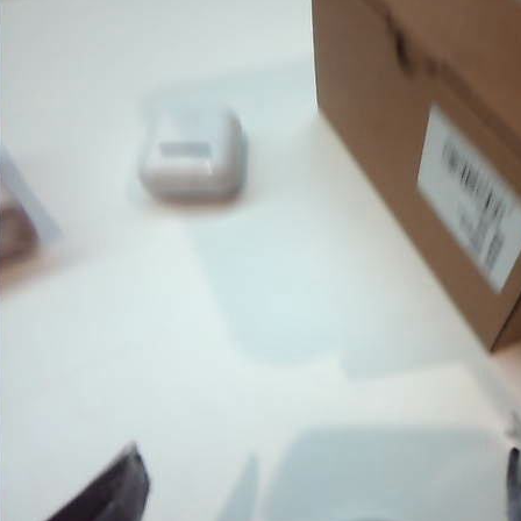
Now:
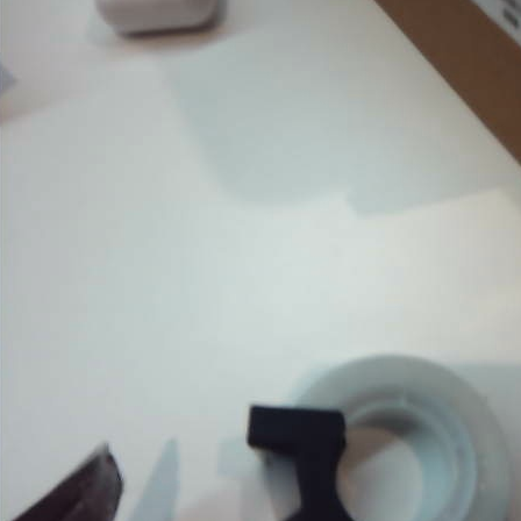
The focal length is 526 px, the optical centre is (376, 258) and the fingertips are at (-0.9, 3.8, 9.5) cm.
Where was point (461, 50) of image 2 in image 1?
[436, 248]
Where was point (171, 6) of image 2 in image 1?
[202, 184]
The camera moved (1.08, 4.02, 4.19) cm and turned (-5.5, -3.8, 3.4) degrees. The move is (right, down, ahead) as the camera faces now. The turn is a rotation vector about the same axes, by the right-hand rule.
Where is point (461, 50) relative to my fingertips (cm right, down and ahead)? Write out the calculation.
Match in image 1: (436, 248)
Lens distortion: small
Corrected for the turn = (436, 248) rotated by (5.5, 3.8, -3.4) degrees = (470, 192)
Shift in y = 192 - 50 = 142 px
Pixels from centre = 192 - 258 = -66 px
Depth = (focal length * move down - pixels from centre * move ahead) / shift = (526 * 4.02 - (-66) * 4.19) / 142 = (2114.52 - (-276.54)) / 142 = 2391.06 / 142 = 16.8 cm
Right of the camera = (x - centre x) * depth / focal length = (461 - 376) * 16.8 / 526 = 2.7 cm
Down from the camera = (y - centre y) * depth / focal length = (50 - 258) * 16.8 / 526 = -6.6 cm
Offset = (right, down, depth) - fingertips = (2.7, -6.6, 16.8) - (-0.9, 3.8, 9.5) = (3.6, -10.4, 7.3) cm
Would the fingertips close on that exact spot? no
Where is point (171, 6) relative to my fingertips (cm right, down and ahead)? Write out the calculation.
Match in image 1: (202, 184)
Lens distortion: small
Corrected for the turn = (202, 184) rotated by (5.5, 3.8, -3.4) degrees = (232, 143)
Shift in y = 143 - 6 = 137 px
Pixels from centre = 143 - 258 = -115 px
Depth = (focal length * move down - pixels from centre * move ahead) / shift = (526 * 4.02 - (-115) * 4.19) / 137 = (2114.52 - (-481.85)) / 137 = 2596.37 / 137 = 19.0 cm
Right of the camera = (x - centre x) * depth / focal length = (171 - 376) * 19.0 / 526 = -7.4 cm
Down from the camera = (y - centre y) * depth / focal length = (6 - 258) * 19.0 / 526 = -9.1 cm
Offset = (right, down, depth) - fingertips = (-7.4, -9.1, 19.0) - (-0.9, 3.8, 9.5) = (-6.5, -12.9, 9.5) cm
Would the fingertips close on that exact spot? no
